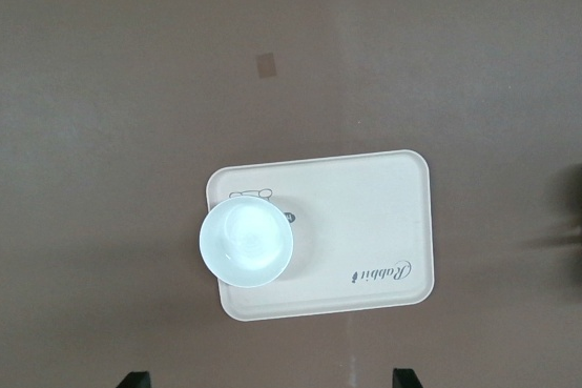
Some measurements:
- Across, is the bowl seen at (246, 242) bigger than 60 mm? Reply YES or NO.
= YES
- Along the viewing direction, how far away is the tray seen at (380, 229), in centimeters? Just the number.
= 57.5
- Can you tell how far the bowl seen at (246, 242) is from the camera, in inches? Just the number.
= 22.0
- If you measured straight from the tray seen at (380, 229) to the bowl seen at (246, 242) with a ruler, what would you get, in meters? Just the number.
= 0.189
